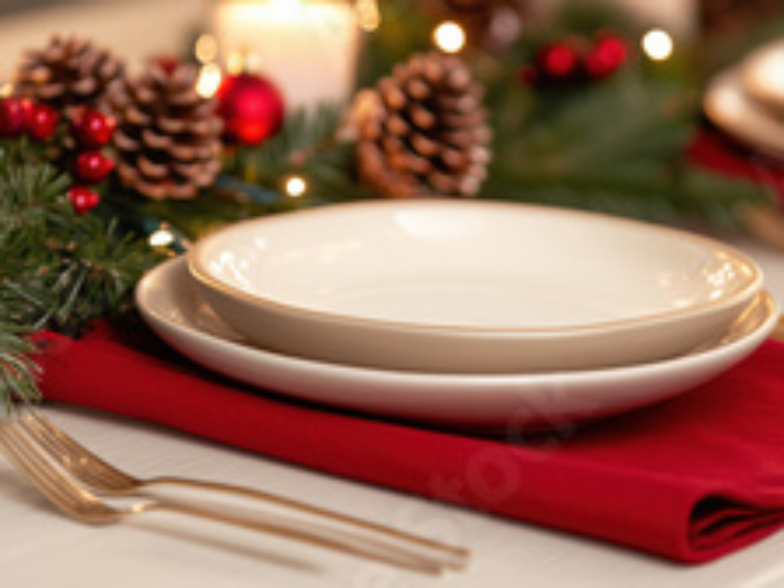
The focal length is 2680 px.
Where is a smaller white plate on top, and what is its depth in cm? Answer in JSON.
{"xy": [439, 393], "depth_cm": 94.9}
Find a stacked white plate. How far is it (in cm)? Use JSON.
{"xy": [460, 313], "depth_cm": 107.8}
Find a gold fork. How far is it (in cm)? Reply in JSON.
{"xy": [215, 509], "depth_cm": 93.9}
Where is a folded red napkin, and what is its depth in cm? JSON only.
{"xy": [568, 474], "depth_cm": 92.5}
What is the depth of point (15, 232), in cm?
106.9
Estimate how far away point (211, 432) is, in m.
0.997
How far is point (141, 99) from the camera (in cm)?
115.6
